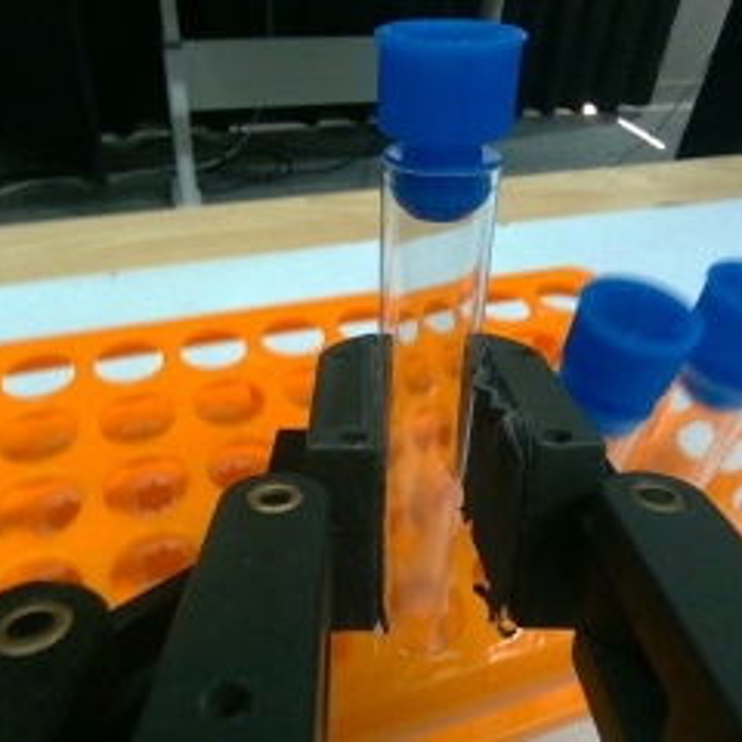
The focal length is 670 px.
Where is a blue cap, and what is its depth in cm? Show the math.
Position in the image: (638, 329)
Endpoints: (573, 323), (670, 385)
Apparent span = sqrt((670 - 573)^2 + (385 - 323)^2) = 115 px
Real span: about 1.5 cm
Distance = focal length * real span / apparent span = 670 * 1.5 / 115 = 8.7 cm
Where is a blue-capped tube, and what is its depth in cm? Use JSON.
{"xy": [449, 60], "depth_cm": 6.0}
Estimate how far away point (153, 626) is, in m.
0.067
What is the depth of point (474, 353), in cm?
7.9
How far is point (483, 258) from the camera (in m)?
0.073
